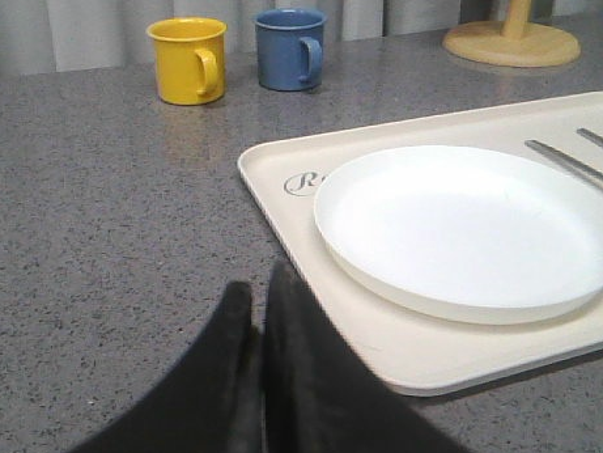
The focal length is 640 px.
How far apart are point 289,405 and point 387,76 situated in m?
0.63

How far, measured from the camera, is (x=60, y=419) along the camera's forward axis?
29.3cm

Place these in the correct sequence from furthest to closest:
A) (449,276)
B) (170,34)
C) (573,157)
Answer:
(170,34) → (573,157) → (449,276)

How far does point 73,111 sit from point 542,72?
1.593 ft

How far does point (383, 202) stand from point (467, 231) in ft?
0.20

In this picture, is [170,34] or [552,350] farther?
[170,34]

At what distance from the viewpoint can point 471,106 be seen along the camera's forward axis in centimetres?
61.1

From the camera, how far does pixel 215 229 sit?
42.5 cm

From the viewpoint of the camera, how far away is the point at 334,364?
8.9 centimetres

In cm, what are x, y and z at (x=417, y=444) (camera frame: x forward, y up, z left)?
(7.0, -2.3, -1.2)

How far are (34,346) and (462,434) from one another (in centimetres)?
21.3

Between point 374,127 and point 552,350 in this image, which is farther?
point 374,127

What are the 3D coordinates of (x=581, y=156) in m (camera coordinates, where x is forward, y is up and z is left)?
(0.515, 0.055, -0.219)

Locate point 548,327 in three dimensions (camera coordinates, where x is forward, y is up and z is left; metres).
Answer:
(0.344, -0.052, -0.127)

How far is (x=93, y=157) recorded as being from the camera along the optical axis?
518 millimetres

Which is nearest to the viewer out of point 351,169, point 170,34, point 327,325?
point 327,325

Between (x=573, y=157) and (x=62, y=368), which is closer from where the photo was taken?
(x=62, y=368)

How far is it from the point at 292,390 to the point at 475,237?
0.34 meters

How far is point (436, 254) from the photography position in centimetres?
39.7

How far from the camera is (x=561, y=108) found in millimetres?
590

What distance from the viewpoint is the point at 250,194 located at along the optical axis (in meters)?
0.47

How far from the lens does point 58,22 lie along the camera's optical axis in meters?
0.67

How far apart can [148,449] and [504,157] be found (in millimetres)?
440
